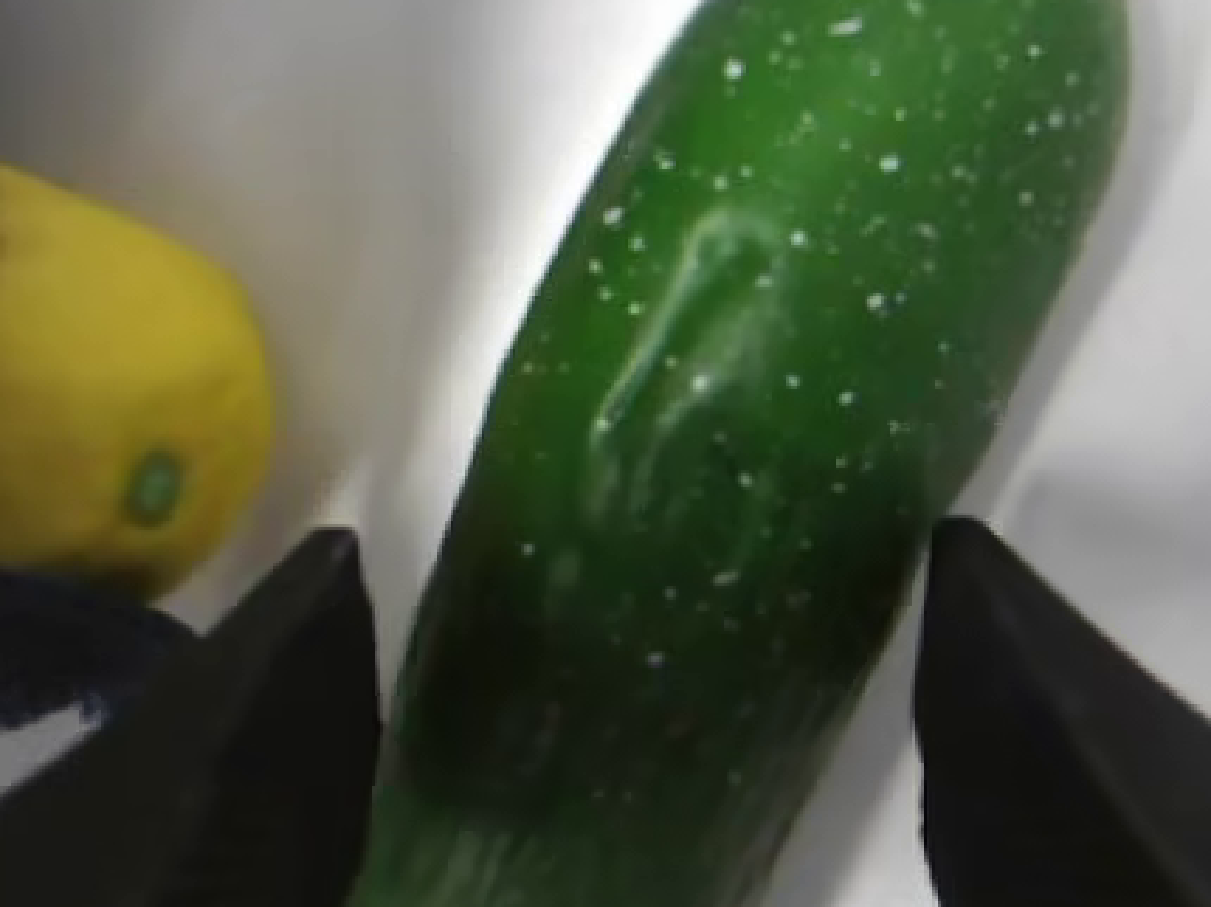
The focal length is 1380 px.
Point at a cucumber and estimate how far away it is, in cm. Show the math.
Location: (784, 440)
Edge pixels: (496, 378), (910, 583)
Apparent size = √((910 - 496)² + (583 - 378)²) = 462 px
Real size ≈ 4.1 cm
Depth = focal length · real size / apparent size = 1380 · 4.1 / 462 = 12.2 cm
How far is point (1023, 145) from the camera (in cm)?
11.3
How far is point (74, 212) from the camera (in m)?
0.14
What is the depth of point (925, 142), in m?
0.11
